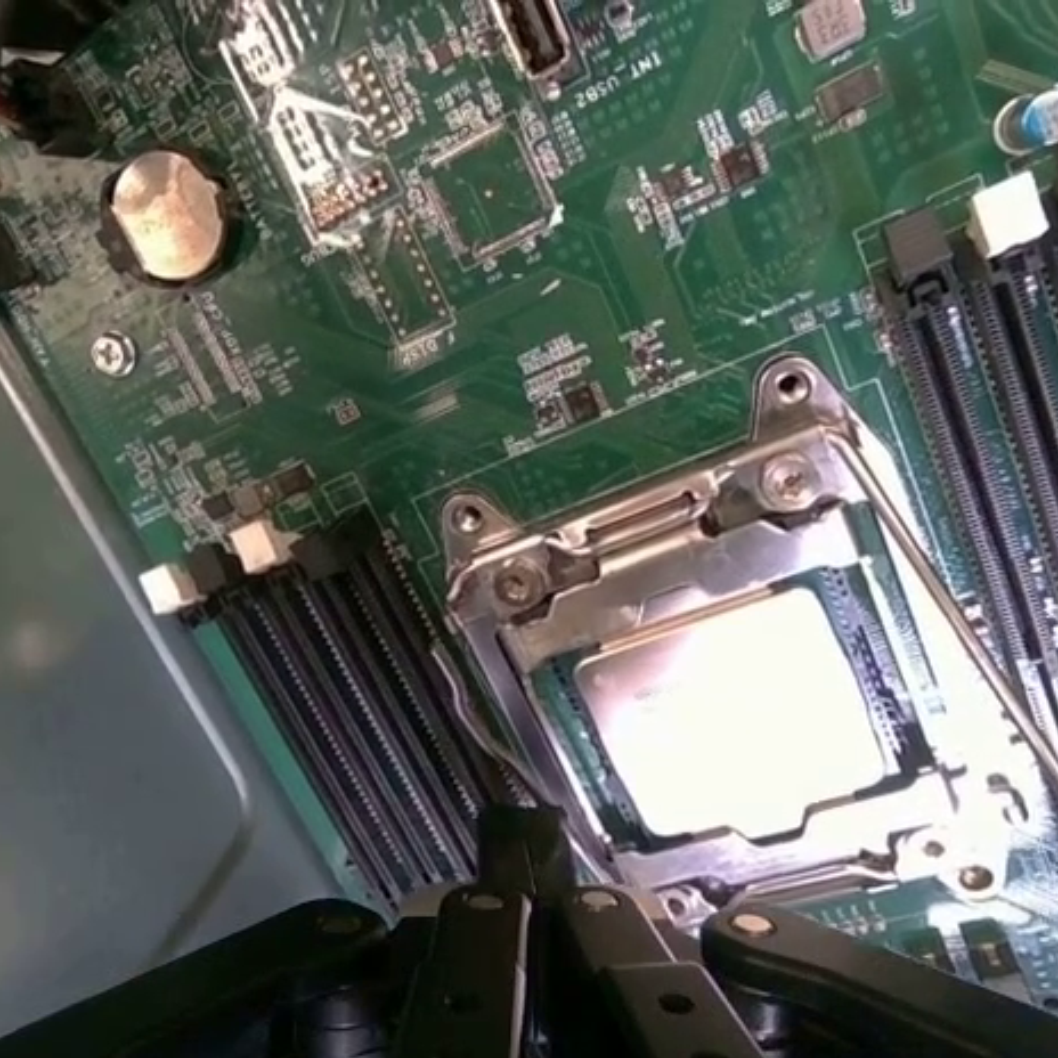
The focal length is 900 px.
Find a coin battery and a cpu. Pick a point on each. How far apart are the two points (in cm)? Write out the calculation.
Coin battery: at (165, 215), depth ~ 14.5 cm
Cpu: at (751, 717), depth ~ 14.9 cm
Offset in the image plane ~ 12.6 cm
Depth offset = 14.9 - 14.5 = 0.4 cm
Straight-line distance = sqrt(offset in the image plane**2 + depth offset**2) = sqrt(12.6**2 + 0.4**2) = 12.6 cm
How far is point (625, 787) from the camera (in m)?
0.160
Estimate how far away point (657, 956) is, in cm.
9.3
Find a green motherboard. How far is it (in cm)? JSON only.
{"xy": [411, 434], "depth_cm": 15.4}
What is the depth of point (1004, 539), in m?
0.134
